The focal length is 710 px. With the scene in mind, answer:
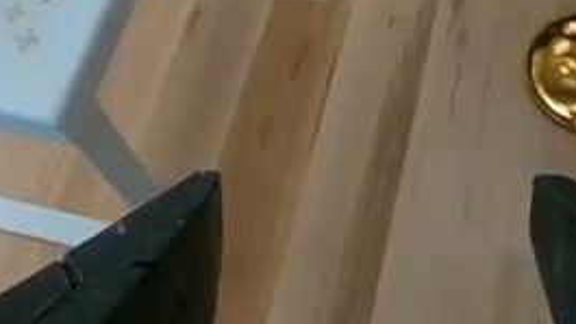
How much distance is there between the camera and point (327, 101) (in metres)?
0.353

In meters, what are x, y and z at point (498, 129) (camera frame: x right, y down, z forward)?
(0.101, -0.016, 0.333)

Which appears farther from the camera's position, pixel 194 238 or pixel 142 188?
pixel 142 188

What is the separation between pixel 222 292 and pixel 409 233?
0.287 ft

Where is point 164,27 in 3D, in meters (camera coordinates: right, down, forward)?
(-0.068, -0.075, 0.387)

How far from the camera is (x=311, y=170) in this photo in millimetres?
339

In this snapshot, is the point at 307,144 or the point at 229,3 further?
the point at 229,3

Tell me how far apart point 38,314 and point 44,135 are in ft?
0.453

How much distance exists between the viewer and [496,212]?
0.317m

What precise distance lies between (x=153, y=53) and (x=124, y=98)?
0.098 feet

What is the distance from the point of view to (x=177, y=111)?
363 mm

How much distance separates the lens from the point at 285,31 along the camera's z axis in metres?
0.373

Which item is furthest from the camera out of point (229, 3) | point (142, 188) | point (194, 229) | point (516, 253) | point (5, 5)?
point (229, 3)

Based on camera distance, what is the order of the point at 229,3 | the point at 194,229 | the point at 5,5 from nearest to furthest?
the point at 194,229, the point at 5,5, the point at 229,3

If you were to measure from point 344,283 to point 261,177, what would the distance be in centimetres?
6.5

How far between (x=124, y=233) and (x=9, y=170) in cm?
30.5

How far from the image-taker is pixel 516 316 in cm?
29.9

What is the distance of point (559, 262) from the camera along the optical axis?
0.317 ft

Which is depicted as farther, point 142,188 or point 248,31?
point 248,31

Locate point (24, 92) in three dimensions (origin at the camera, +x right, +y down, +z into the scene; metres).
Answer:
(-0.071, -0.019, 0.193)

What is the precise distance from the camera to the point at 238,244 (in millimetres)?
330

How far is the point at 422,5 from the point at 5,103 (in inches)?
9.41

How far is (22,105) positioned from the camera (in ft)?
0.627
